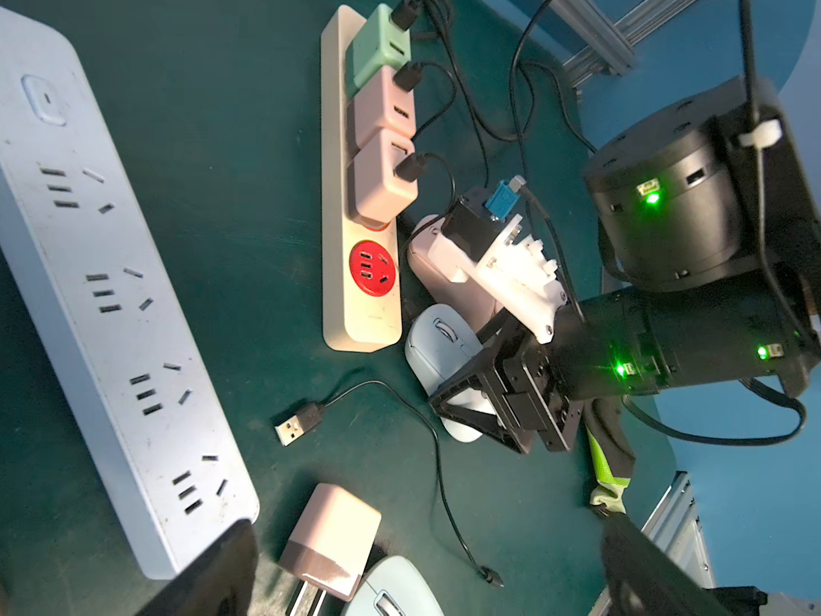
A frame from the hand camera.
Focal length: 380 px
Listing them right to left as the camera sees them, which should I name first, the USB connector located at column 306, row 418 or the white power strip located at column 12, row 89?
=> The USB connector
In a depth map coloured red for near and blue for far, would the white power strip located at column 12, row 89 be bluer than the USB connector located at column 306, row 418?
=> No
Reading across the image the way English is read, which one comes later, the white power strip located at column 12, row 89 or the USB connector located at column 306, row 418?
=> The USB connector
